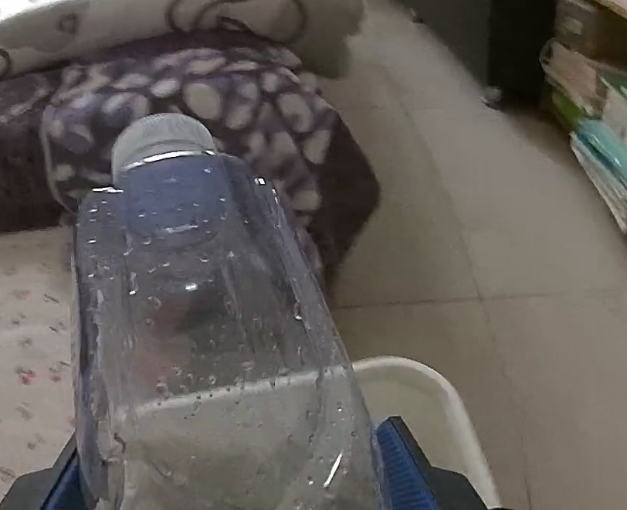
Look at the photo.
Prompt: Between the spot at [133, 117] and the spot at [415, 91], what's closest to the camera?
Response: the spot at [133, 117]

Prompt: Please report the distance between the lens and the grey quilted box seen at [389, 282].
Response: grey quilted box not found

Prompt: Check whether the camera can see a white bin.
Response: yes

